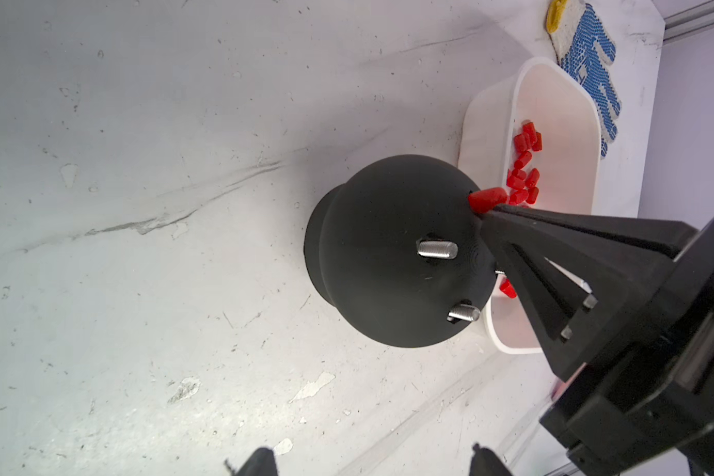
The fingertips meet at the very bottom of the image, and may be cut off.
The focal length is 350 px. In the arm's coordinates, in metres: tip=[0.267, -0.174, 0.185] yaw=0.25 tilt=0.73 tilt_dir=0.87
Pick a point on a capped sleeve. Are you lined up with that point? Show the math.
Capped sleeve: at (487, 199)
Spot straight below the gripper: (230, 336)
Gap right in the picture ≈ 0.102 m
Gap up in the picture ≈ 0.080 m
Picture right, in the arm's axes = (cos(yaw), sin(yaw)) = (cos(0.25), sin(0.25)) = (0.969, 0.247)
Picture up, in the arm's axes = (-sin(yaw), cos(yaw)) = (-0.247, 0.969)
Move = gap right × picture right + gap up × picture up = 0.102 × (0.969, 0.247) + 0.080 × (-0.247, 0.969) = (0.079, 0.103) m
Goal = tip + move = (0.267, -0.174) + (0.079, 0.103) = (0.346, -0.071) m
Length of the move = √(0.079² + 0.103²) = 0.130 m
Lined up (within 0.02 m)? 0.130 ≥ 0.02, so no
